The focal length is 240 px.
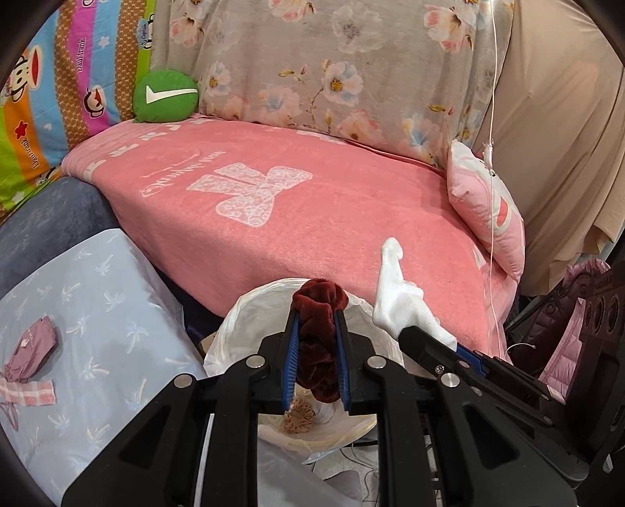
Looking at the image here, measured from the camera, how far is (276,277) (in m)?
0.392

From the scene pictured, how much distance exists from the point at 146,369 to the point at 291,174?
20.18 inches

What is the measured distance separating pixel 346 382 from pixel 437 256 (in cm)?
44.3

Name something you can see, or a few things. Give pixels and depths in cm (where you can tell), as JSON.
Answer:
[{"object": "white tick", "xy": [166, 96], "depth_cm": 76.9}, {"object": "small mauve pouch", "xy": [33, 347]}, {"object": "dark red velvet scrunchie", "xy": [318, 335], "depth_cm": 10.3}, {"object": "tan frilly scrunchie", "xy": [299, 419], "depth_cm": 35.5}, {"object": "pink pillow", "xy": [484, 207], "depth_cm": 48.1}, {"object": "pink blanket", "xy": [313, 218], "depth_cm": 45.6}]

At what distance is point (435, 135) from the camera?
2.378 ft

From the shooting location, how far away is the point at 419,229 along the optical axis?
498 mm

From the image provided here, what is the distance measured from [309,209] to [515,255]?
23.18 inches

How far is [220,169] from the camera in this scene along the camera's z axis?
1.757 ft

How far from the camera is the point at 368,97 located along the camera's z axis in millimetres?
707

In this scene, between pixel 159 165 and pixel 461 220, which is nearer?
pixel 159 165

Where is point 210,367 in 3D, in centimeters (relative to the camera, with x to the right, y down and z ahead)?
(-12.6, 13.1, 23.9)

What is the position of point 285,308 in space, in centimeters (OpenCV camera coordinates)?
(-5.5, 9.0, 39.5)

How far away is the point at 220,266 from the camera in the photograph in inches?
16.48

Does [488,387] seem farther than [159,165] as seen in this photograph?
No

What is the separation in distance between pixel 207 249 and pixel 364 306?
0.293m

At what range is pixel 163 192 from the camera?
426mm

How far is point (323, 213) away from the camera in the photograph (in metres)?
0.477
